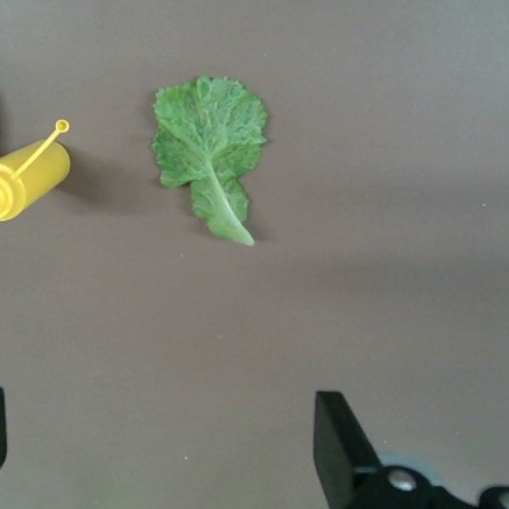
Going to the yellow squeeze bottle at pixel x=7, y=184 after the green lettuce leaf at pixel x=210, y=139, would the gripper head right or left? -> left
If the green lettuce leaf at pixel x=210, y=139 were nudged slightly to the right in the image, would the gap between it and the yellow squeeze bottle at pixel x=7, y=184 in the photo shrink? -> no
